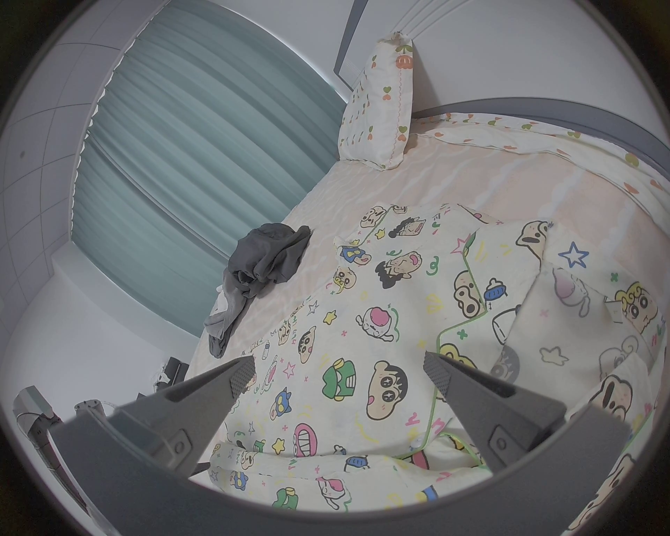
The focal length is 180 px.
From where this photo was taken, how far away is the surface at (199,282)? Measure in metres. About 1.675 metres
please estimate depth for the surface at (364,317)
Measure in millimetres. About 214 millimetres
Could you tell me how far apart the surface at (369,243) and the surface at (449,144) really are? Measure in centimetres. About 30.1 centimetres
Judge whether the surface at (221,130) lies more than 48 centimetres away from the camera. Yes
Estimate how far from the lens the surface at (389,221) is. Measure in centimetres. About 28.4 centimetres
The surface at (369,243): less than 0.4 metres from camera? Yes
